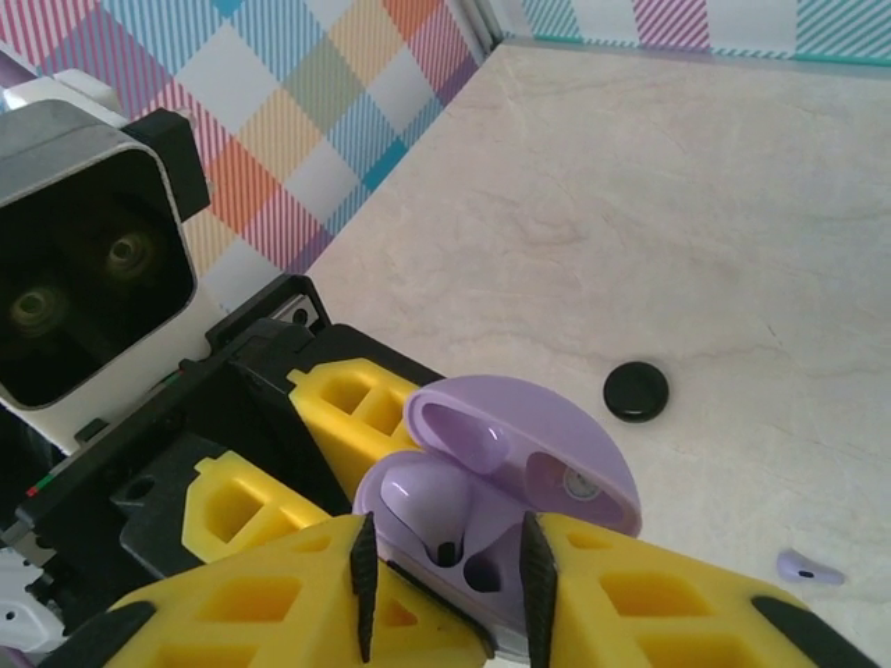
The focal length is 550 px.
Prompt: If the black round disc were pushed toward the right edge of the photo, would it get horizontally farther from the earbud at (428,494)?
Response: yes

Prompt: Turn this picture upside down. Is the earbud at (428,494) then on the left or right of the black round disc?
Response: right

